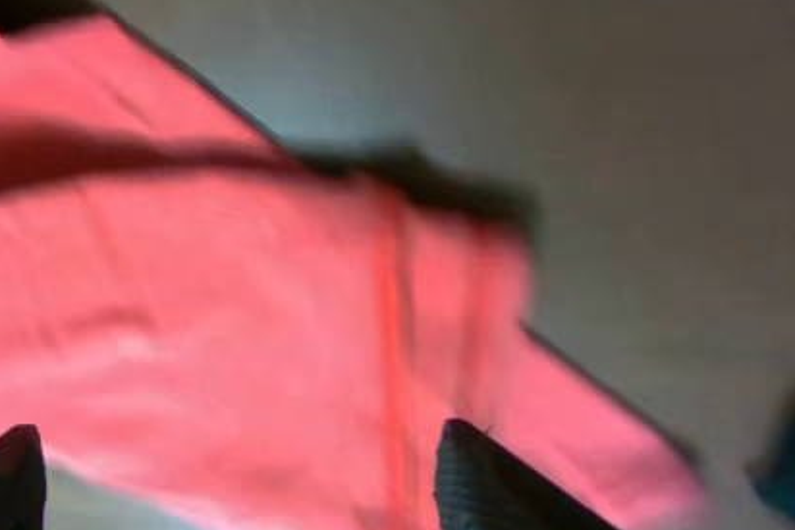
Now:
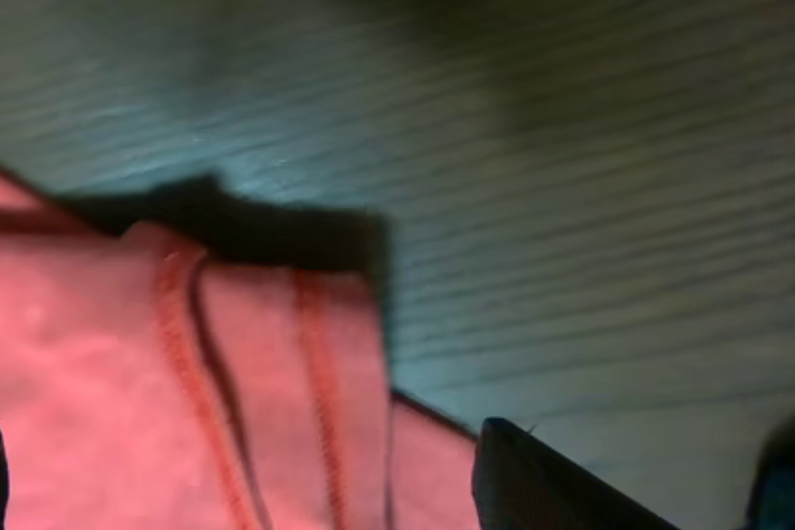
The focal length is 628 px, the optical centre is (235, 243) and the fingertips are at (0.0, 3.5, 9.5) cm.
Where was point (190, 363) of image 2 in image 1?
[382, 280]
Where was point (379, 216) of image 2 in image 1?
[533, 188]
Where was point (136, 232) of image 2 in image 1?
[350, 177]
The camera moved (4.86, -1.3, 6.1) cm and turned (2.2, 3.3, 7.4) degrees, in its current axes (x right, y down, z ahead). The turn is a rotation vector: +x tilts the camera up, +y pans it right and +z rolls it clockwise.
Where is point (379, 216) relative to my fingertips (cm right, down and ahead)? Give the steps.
Same point in image 1: (533, 188)
Lens distortion: small
Corrected for the turn = (533, 188) rotated by (-2.2, -3.3, -7.4) degrees = (481, 179)
Parallax in x = 481 - 379 = 102 px
Pixels from centre = 481 - 235 = 246 px
Depth = (focal length * move right - pixels from centre * move ahead) / parallax = (628 * 4.86 - 246 * 6.1) / 102 = (3052.08 - 1500.6) / 102 = 1551.48 / 102 = 15.2 cm
Right of the camera = (x - centre x) * depth / focal length = (379 - 235) * 15.2 / 628 = 3.5 cm
Down from the camera = (y - centre y) * depth / focal length = (216 - 243) * 15.2 / 628 = -0.7 cm
Offset = (right, down, depth) - fingertips = (3.5, -0.7, 15.2) - (0.0, 3.5, 9.5) = (3.5, -4.2, 5.7) cm
Between the fingers? no
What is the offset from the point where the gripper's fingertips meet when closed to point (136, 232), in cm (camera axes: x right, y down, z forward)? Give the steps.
Same point in image 1: (350, 177)
Lens distortion: small
Corrected for the turn = (350, 177) rotated by (-2.2, -3.3, -7.4) degrees = (305, 190)
Parallax in x = 305 - 136 = 169 px
Pixels from centre = 305 - 235 = 70 px
Depth = (focal length * move right - pixels from centre * move ahead) / parallax = (628 * 4.86 - 70 * 6.1) / 169 = (3052.08 - 427) / 169 = 2625.08 / 169 = 15.5 cm
Right of the camera = (x - centre x) * depth / focal length = (136 - 235) * 15.5 / 628 = -2.4 cm
Down from the camera = (y - centre y) * depth / focal length = (232 - 243) * 15.5 / 628 = -0.3 cm
Offset = (right, down, depth) - fingertips = (-2.4, -0.3, 15.5) - (0.0, 3.5, 9.5) = (-2.4, -3.8, 6.0) cm
Between the fingers? no
